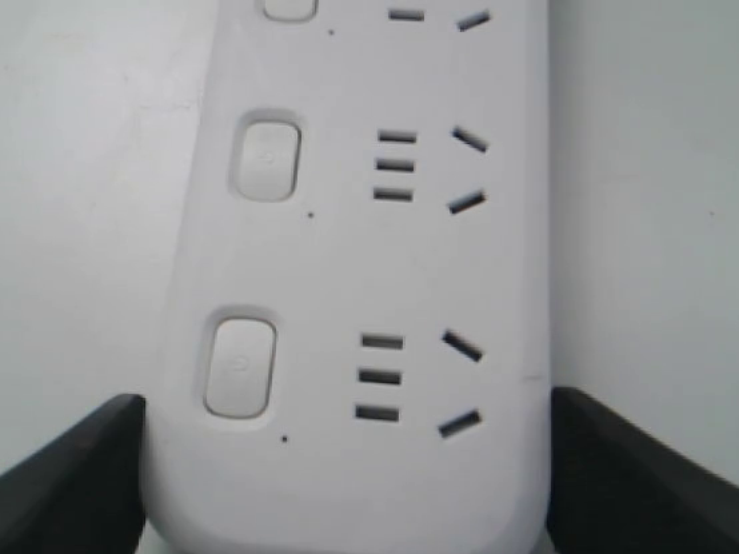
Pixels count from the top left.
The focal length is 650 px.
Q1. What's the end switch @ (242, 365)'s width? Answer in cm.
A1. 1.0 cm.

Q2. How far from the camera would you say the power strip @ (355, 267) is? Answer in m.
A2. 0.111 m.

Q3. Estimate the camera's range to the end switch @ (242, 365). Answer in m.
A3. 0.108 m.

